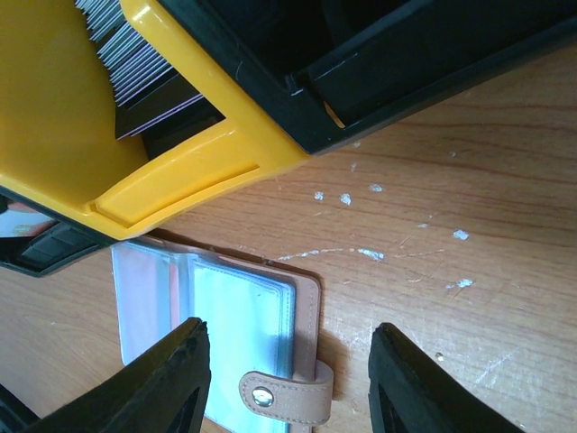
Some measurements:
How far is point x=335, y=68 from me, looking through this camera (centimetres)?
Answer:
Approximately 8.4 centimetres.
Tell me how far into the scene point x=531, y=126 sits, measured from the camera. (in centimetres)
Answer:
Approximately 10.8 centimetres.
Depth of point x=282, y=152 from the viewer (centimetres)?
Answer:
Approximately 11.3 centimetres.
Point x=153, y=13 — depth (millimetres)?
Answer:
Approximately 79 millimetres.
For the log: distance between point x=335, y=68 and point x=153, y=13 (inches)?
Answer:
Approximately 1.7 inches.
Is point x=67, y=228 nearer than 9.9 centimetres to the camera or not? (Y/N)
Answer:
N.
